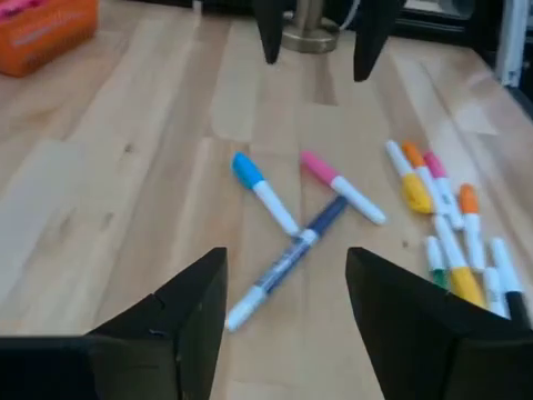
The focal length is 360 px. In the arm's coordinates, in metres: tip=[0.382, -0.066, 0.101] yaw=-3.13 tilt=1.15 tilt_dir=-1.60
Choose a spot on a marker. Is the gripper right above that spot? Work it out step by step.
Marker: pixel (269, 282)
Where the gripper would land: (262, 393)
Gap right in the image ≈ 0.004 m
Gap up in the image ≈ 0.060 m
Image right, in the arm's axes = (cos(yaw), sin(yaw)) = (cos(-3.13), sin(-3.13)) = (-1.000, -0.012)
Image up, in the arm's axes = (-sin(yaw), cos(yaw)) = (0.012, -1.000)
Move = gap right × image right + gap up × image up = 0.004 × (-1.000, -0.012) + 0.060 × (0.012, -1.000) = (-0.003, -0.060) m
Target = tip + move = (0.382, -0.066) + (-0.003, -0.060) = (0.379, -0.126) m
Length of the move = √((-0.003)² + (-0.060)²) = 0.060 m
Lined up (within 0.02 m)? 0.060 ≥ 0.02, so no
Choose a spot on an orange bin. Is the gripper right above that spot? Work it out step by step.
Orange bin: pixel (14, 45)
Where the gripper would land: (262, 393)
Gap right in the image ≈ -0.234 m
Gap up in the image ≈ 0.277 m
Image right, in the arm's axes = (cos(yaw), sin(yaw)) = (cos(-3.13), sin(-3.13)) = (-1.000, -0.012)
Image up, in the arm's axes = (-sin(yaw), cos(yaw)) = (0.012, -1.000)
Move = gap right × image right + gap up × image up = -0.234 × (-1.000, -0.012) + 0.277 × (0.012, -1.000) = (0.237, -0.274) m
Target = tip + move = (0.382, -0.066) + (0.237, -0.274) = (0.619, -0.340) m
Length of the move = √(0.237² + (-0.274)²) = 0.362 m
Lined up (within 0.02 m)? 0.362 ≥ 0.02, so no
